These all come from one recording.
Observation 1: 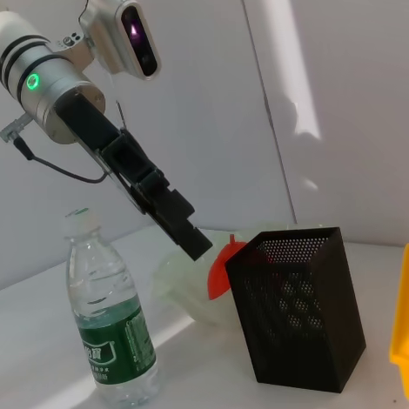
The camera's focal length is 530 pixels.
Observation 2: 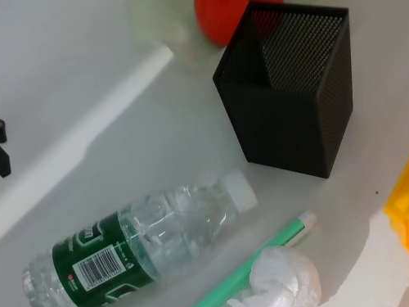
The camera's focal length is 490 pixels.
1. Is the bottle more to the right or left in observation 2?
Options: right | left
left
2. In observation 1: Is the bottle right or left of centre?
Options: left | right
left
